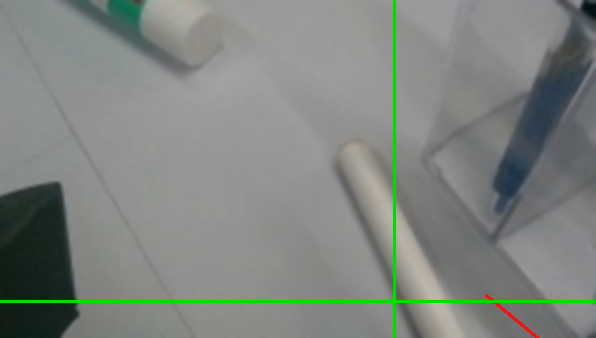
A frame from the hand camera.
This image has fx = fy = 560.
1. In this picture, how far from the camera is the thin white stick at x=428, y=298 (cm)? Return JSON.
{"value_cm": 17.8}
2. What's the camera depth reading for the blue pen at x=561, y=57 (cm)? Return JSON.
{"value_cm": 12.0}
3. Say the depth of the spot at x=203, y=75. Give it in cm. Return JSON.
{"value_cm": 23.9}
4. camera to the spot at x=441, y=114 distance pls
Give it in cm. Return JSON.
{"value_cm": 18.4}
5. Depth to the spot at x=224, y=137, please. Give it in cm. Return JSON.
{"value_cm": 22.4}
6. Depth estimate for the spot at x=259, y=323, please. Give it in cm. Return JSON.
{"value_cm": 18.6}
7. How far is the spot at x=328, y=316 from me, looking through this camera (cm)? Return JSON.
{"value_cm": 18.6}
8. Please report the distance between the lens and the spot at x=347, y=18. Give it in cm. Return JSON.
{"value_cm": 25.0}
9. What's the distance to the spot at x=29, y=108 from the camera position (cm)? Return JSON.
{"value_cm": 23.6}
